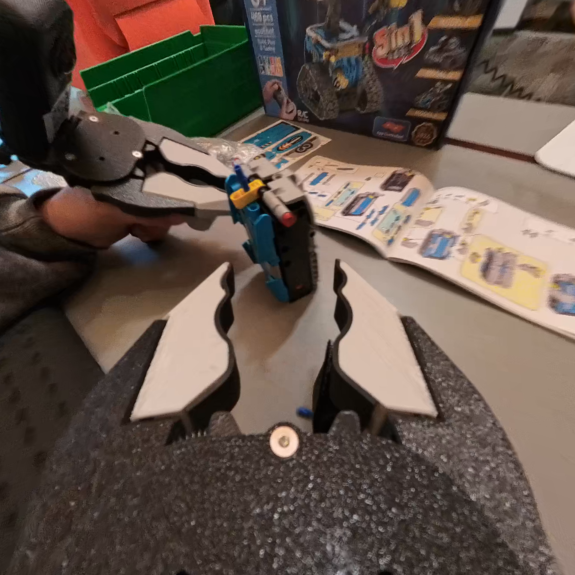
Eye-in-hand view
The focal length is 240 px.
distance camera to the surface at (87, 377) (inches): 7.9
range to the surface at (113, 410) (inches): 2.4
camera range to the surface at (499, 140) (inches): 13.5
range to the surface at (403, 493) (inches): 1.7
